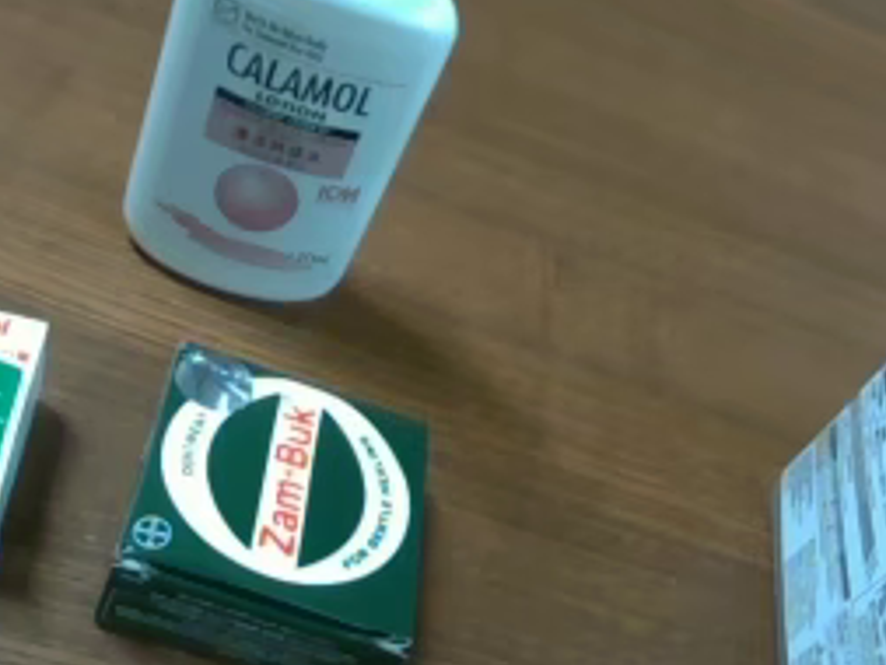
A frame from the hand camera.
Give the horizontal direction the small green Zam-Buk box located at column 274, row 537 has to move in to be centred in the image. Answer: right
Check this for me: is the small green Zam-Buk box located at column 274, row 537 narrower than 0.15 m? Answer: yes
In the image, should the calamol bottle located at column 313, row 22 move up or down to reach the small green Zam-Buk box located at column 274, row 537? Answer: down
